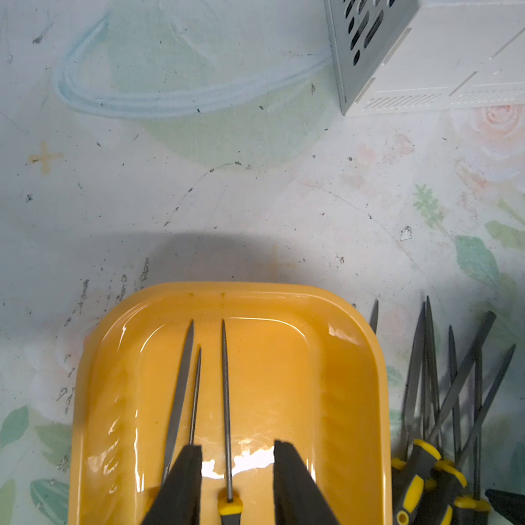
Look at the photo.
Which way should the end effector shift to line up with the tray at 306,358, left or right? Answer: Right.
To get my fingers lined up with the tall white slotted organiser at 446,55, which way and how far do I move sideways? No need to be exact. Answer: Right: 14 cm.
How far ahead of the fingertips, along the gripper's axis, is the tray? No need to be exact. Answer: 11 cm.
